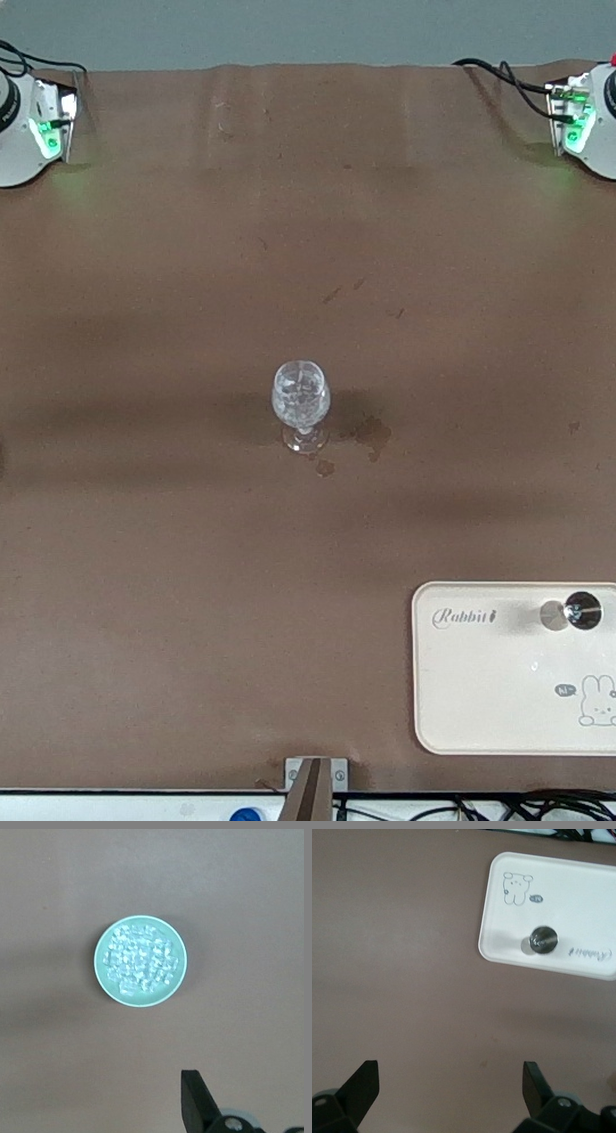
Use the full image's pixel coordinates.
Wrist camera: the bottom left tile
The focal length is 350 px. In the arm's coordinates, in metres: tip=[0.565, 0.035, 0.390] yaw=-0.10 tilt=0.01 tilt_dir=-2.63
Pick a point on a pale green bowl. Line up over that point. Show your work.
Pale green bowl: pixel (140, 960)
Spot straight below the gripper: (104, 962)
Gap right in the image: about 0.056 m
Gap up in the image: about 0.002 m
Image right, in the arm's axes = (cos(yaw), sin(yaw)) = (cos(-0.10), sin(-0.10)) = (0.995, -0.100)
Image up, in the arm's axes = (-sin(yaw), cos(yaw)) = (0.100, 0.995)
Move = gap right * image right + gap up * image up = 0.056 * (0.995, -0.100) + 0.002 * (0.100, 0.995) = (0.056, -0.004) m
Target = tip + move = (0.565, 0.035) + (0.056, -0.004) = (0.621, 0.031) m
Length of the move = sqrt(0.056^2 + (-0.004)^2) = 0.056 m
Already lined up (within 0.02 m)? 0.056 >= 0.02, so no
